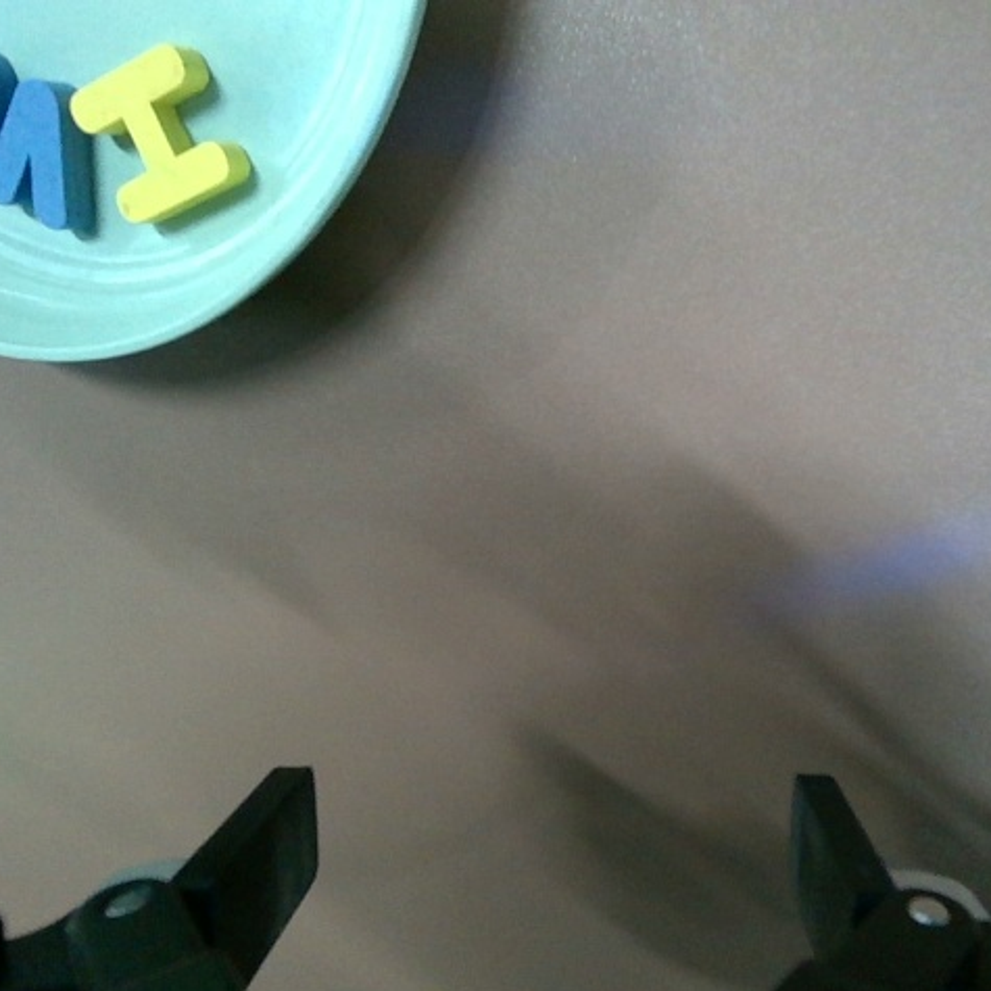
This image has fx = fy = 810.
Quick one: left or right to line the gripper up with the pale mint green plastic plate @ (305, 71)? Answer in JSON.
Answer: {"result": "left"}
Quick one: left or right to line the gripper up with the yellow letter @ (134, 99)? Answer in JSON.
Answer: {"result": "left"}
